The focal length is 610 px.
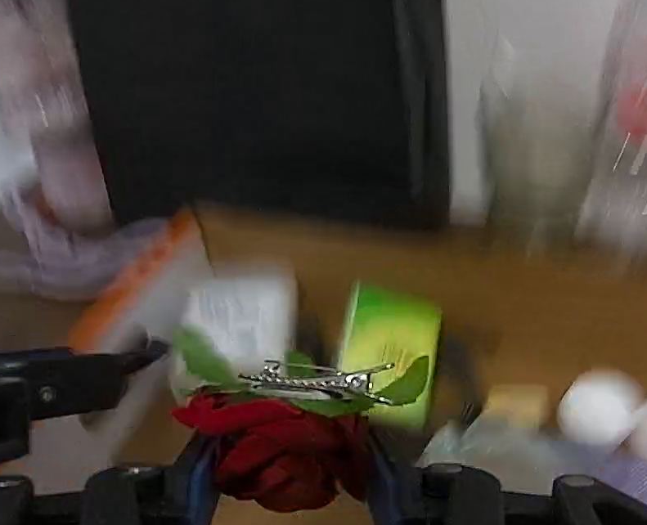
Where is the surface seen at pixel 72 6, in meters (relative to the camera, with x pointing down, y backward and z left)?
(-0.186, -0.384, 0.177)

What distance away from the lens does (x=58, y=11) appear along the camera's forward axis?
0.42 m

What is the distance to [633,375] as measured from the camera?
0.31m

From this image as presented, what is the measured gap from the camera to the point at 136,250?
45.0cm

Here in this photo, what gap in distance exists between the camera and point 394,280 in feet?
1.11

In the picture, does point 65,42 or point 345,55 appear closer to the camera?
point 345,55

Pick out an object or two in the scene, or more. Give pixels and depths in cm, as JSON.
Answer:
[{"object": "red rose", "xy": [283, 453], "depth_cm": 12.5}, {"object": "silver hairclip", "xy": [316, 383], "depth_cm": 13.4}]

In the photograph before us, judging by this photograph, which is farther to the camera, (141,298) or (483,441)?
(141,298)

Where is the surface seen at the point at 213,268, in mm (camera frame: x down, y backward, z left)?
(4, -377, 68)

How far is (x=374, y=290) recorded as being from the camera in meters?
0.33

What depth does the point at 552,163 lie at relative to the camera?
0.40 m

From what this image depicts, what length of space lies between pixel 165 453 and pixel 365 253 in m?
0.16

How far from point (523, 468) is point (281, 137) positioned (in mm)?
253

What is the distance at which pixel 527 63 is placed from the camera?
0.40 m

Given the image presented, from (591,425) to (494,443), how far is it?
0.09 meters

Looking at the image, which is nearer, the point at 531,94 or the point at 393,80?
the point at 393,80

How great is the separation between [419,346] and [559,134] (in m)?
0.20

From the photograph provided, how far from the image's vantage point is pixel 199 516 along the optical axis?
9.7 cm
